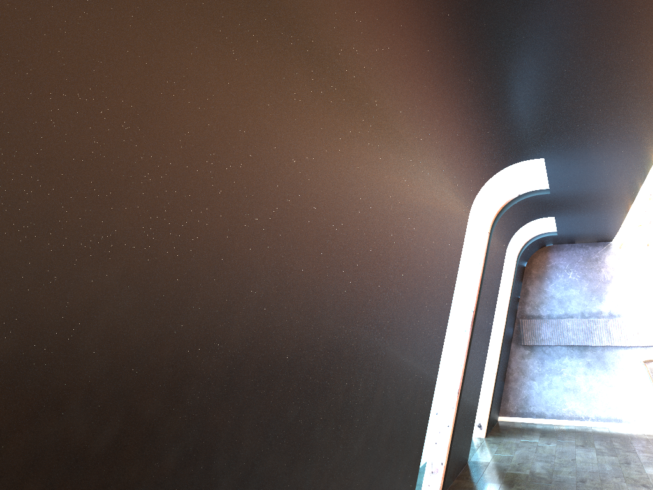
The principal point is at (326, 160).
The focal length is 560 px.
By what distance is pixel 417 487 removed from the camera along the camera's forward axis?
236 inches

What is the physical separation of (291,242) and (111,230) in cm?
84

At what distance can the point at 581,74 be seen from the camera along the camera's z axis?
3131mm

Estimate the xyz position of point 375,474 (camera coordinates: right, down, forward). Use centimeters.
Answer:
(30, 189, 338)

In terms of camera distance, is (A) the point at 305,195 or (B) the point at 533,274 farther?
(B) the point at 533,274

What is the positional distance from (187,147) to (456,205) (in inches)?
128

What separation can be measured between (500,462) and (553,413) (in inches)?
127

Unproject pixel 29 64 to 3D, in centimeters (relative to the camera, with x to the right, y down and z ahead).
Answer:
(-53, -17, 100)

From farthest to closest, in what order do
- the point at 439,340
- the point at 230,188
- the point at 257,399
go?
the point at 439,340, the point at 257,399, the point at 230,188

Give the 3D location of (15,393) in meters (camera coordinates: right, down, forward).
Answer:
(-0.60, 0.45, 1.07)

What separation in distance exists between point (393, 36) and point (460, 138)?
1502 millimetres

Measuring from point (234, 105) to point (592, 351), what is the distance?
33.1ft

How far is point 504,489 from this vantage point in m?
5.90

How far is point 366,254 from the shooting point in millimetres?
2696

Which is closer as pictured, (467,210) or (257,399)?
(257,399)

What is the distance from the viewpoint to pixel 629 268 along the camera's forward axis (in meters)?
9.79

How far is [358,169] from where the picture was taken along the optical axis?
2445mm

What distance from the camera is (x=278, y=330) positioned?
200 centimetres

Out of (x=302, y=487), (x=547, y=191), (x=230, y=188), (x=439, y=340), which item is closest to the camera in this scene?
(x=230, y=188)

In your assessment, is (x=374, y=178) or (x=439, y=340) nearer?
(x=374, y=178)

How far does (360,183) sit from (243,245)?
0.89 meters

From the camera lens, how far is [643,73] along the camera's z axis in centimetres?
313

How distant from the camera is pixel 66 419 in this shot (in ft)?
3.91
